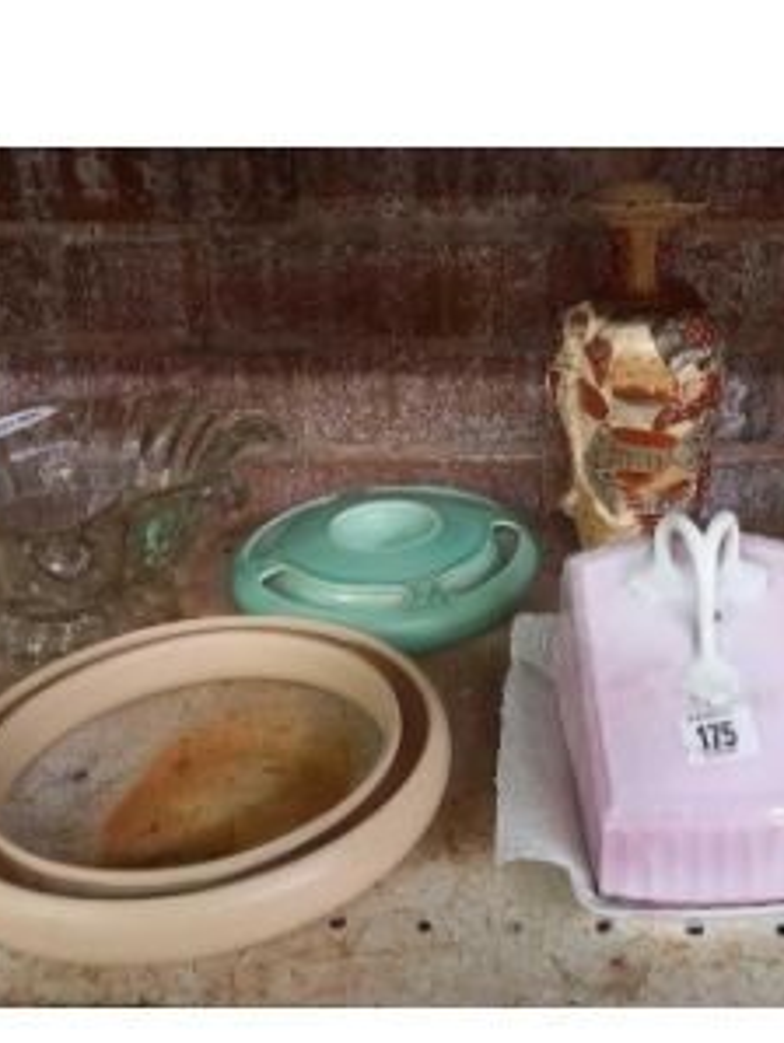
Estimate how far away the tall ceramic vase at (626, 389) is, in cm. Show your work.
Endpoints: (609, 190), (649, 533)
Real size: about 19.7 cm
Size in pixels = sqrt((649 - 609)^2 + (533 - 190)^2) = 345 px
Focal length: about 1260 px
Depth = focal length * real size / size in pixels = 1260 * 19.7 / 345 = 71.9 cm
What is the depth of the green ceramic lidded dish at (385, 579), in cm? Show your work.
Endpoints: (251, 533), (524, 598)
Real size: about 17.0 cm
Size in pixels = sqrt((524 - 251)^2 + (598 - 533)^2) = 281 px
Depth = focal length * real size / size in pixels = 1260 * 17.0 / 281 = 76.2 cm
